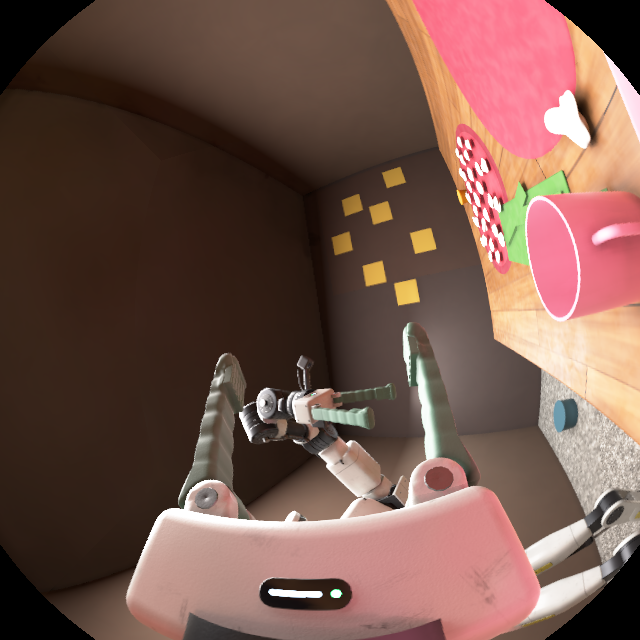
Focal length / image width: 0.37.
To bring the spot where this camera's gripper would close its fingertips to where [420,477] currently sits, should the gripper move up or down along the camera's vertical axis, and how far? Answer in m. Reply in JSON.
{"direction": "down", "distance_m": 0.020}

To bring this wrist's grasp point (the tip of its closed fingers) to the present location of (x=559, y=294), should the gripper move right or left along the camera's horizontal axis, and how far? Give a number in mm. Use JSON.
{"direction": "right", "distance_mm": 334}

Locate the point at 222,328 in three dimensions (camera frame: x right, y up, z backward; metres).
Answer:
(-0.807, -0.070, -1.836)

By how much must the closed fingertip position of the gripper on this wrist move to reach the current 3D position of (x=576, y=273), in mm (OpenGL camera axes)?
(377, 97, -18)

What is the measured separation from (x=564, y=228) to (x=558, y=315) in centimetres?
13.9

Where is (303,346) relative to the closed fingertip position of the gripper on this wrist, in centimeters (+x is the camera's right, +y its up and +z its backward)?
(-19.5, -28.4, -258.4)

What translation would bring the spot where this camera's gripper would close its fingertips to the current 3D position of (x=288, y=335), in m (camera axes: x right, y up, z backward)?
(-0.345, -0.141, -2.382)

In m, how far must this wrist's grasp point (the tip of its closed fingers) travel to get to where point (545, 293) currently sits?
0.326

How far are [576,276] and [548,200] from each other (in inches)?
6.35

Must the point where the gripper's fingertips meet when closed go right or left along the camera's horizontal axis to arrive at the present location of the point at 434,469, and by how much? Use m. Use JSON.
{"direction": "right", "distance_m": 0.035}

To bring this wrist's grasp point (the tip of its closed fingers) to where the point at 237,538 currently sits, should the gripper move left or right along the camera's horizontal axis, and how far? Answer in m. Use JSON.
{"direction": "left", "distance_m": 0.021}

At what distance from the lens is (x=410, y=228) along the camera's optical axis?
249.1 cm

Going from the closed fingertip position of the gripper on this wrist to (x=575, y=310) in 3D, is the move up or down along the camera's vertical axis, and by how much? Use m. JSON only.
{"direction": "up", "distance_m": 0.038}

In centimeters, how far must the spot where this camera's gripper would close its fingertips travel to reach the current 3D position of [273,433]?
43.1

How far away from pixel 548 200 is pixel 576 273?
0.161 metres

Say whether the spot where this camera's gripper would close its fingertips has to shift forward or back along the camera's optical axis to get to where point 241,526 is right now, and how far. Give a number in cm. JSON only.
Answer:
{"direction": "back", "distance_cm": 13.3}

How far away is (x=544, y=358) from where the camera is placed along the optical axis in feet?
1.611

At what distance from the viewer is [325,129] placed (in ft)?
6.374

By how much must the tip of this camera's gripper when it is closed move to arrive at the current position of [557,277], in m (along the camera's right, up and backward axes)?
(0.344, 0.090, -0.039)

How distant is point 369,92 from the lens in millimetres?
1432
